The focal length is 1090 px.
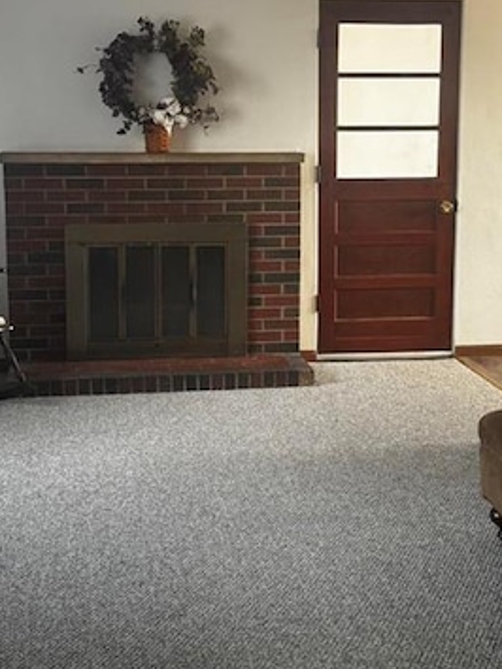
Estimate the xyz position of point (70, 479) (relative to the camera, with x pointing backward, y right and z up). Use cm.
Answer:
(-434, -71, -57)

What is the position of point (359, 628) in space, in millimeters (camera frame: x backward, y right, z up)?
(-3086, 305, -821)

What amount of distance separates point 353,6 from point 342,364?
2011mm

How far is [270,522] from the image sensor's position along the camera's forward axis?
12.7 ft

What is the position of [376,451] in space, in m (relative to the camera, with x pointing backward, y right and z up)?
(-4.66, 0.54, -0.49)

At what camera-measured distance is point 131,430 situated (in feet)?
16.3

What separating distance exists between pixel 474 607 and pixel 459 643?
9.1 inches

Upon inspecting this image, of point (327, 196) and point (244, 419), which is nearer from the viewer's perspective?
point (244, 419)

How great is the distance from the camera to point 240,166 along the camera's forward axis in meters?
5.97

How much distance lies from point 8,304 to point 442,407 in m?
2.42

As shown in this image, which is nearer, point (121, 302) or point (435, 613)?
point (435, 613)

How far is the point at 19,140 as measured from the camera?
19.5 feet

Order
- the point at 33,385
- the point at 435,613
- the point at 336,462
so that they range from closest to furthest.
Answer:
1. the point at 435,613
2. the point at 336,462
3. the point at 33,385

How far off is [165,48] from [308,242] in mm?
1341

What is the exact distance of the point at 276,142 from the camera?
20.0ft

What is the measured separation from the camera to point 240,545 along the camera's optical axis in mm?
3667

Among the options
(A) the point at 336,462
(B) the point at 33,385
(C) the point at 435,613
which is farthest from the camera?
(B) the point at 33,385

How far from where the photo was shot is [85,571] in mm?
3475

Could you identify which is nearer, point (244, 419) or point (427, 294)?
point (244, 419)

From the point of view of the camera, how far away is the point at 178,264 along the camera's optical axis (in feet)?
19.7

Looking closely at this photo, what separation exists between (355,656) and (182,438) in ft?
6.75

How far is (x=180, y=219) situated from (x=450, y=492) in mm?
2485

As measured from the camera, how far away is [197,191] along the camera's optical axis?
5.96 m
